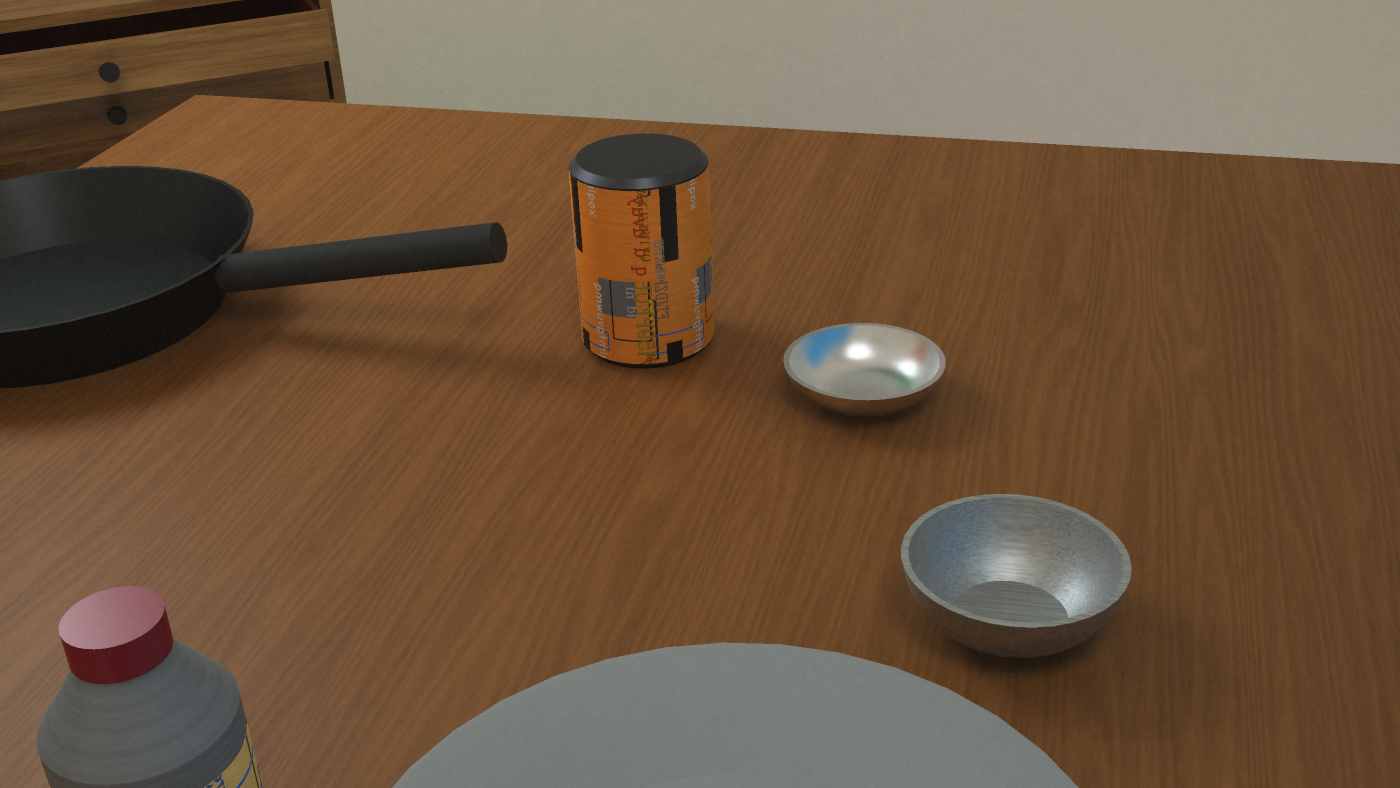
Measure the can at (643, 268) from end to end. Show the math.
Physical span ~ 12.5 cm
Endpoints: (637, 134), (648, 367)
Span in pixels = sqrt((648 - 637)**2 + (367 - 134)**2) = 233 px
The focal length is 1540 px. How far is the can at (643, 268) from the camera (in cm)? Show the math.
Distance = focal length * physical span / span in pixels = 1540 * 12.5 / 233 = 82.6 cm
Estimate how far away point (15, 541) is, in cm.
71.1
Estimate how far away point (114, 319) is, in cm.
82.3
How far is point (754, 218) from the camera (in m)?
1.008
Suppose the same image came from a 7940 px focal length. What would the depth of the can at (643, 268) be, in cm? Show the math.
Distance = focal length * physical span / span in pixels = 7940 * 12.5 / 233 = 426.0 cm
